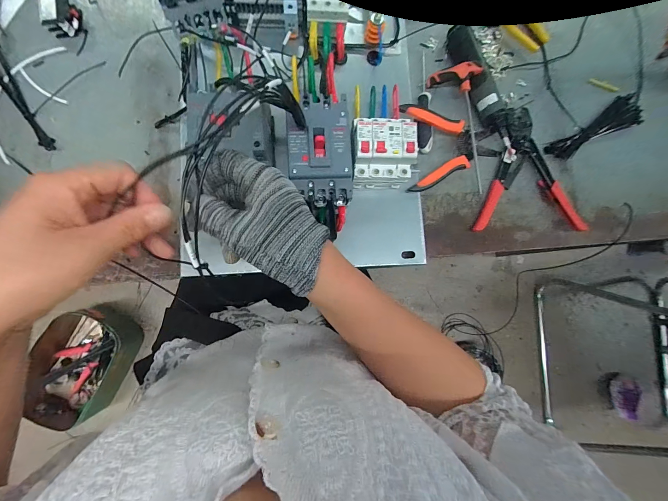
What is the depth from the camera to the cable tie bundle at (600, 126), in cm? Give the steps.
Edges: (543, 151), (639, 105)
True span across the view ≈ 16.2 cm
Apparent span = √((639 - 543)² + (151 - 105)²) = 106 px
Focal length ≈ 300 px
Depth = focal length · true span / apparent span = 300 · 16.2 / 106 = 45.8 cm
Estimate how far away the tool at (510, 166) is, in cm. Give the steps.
Edges: (491, 114), (585, 230)
True span across the view ≈ 21.6 cm
Apparent span = √((585 - 491)² + (230 - 114)²) = 149 px
Depth = focal length · true span / apparent span = 300 · 21.6 / 149 = 43.5 cm
